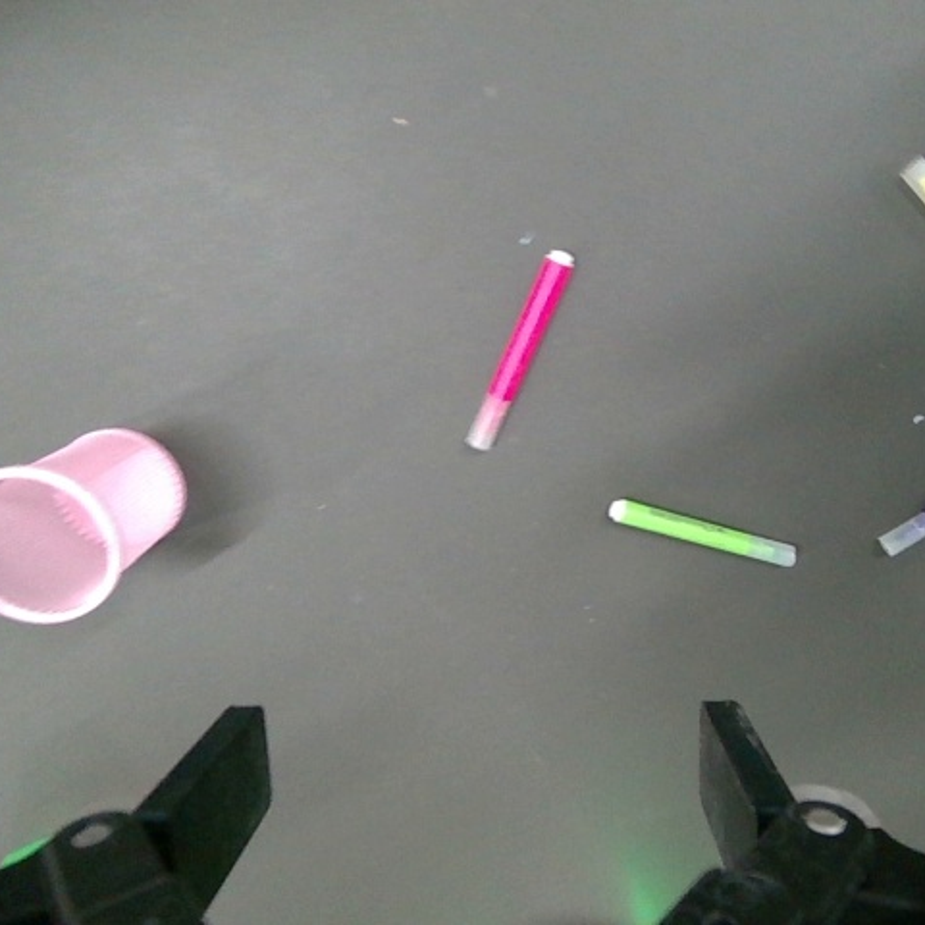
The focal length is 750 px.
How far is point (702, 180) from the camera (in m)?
0.453
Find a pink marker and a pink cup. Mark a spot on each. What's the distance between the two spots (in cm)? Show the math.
Pink marker: pixel (555, 268), depth ≈ 45.8 cm
Pink cup: pixel (41, 538), depth ≈ 46.2 cm
Difference across the image ≈ 36.1 cm
Depth difference = 46.2 − 45.8 = 0.4 cm
Total distance = √(difference across the image² + depth difference²) = √(36.1² + 0.4²) = 36.1 cm
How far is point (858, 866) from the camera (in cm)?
9.6
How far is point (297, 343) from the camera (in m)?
0.471
